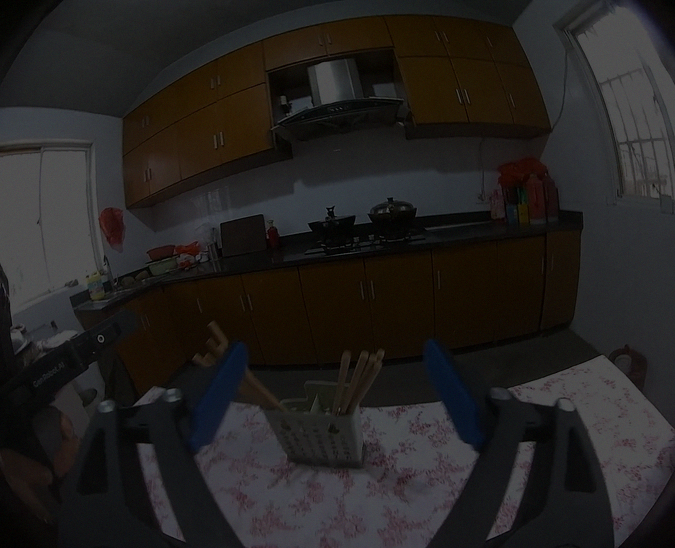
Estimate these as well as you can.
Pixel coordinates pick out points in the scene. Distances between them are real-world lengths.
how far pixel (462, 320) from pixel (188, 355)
2.069 m

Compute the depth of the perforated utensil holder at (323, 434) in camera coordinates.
0.312 m

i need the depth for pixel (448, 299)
1.421 m

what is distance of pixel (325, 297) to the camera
1.515 m

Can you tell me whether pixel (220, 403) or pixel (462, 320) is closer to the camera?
pixel (220, 403)

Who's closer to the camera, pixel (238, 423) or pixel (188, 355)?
pixel (238, 423)

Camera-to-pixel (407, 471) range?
0.303 m

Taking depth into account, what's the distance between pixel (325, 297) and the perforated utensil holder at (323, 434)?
1.207 m

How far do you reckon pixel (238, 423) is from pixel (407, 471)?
0.344 m

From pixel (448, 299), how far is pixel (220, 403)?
1.509 m

